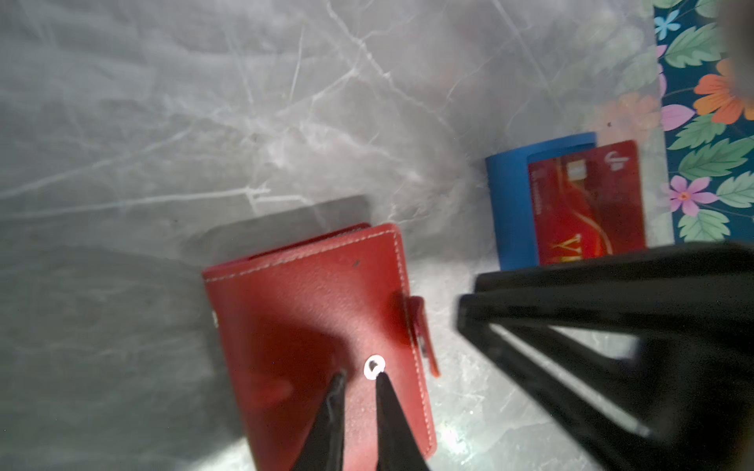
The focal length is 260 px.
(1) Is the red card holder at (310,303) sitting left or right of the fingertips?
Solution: It's left for the red card holder at (310,303).
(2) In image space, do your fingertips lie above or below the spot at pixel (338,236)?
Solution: The fingertips appear below the spot at pixel (338,236) in the shot.
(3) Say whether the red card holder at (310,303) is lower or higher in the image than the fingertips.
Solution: The red card holder at (310,303) is higher in the image.
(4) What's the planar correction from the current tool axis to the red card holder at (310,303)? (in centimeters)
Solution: It's 2.1 centimeters to the left and 2.4 centimeters up.
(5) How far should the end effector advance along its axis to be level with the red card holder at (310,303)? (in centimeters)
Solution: That'd be 1.3 centimeters.
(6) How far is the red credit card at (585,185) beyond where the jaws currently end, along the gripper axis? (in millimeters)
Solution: Approx. 92 millimeters.
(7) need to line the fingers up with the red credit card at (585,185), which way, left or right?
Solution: I'm going with right.
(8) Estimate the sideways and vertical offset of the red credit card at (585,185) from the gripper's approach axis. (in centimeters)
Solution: Aligning the claw with the red credit card at (585,185) in gripper coordinates takes 13.1 centimeters to the right and 4.2 centimeters up.
